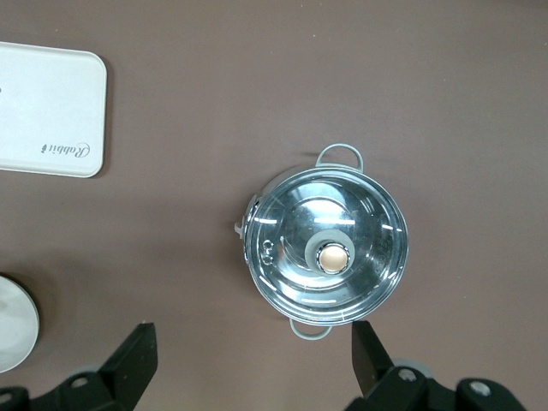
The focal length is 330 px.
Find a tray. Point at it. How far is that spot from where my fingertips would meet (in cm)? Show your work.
Where the fingertips would meet: pixel (254, 327), depth ~ 16.4 cm
Tray: pixel (47, 108), depth ~ 59.5 cm
Ahead = object depth - fingertip depth = 59.5 - 16.4 = 43.1 cm
Right of the fingertips ~ -40.3 cm
Down from the fingertips ~ -23.8 cm
Total distance = sqrt(ahead**2 + right**2 + down**2) = sqrt(43.1**2 + (-40.3)**2 + (-23.8)**2) = 63.6 cm
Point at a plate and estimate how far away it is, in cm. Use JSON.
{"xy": [13, 330], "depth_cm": 63.8}
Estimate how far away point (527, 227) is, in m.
0.635
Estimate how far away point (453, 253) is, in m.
0.639
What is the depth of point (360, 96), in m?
0.603
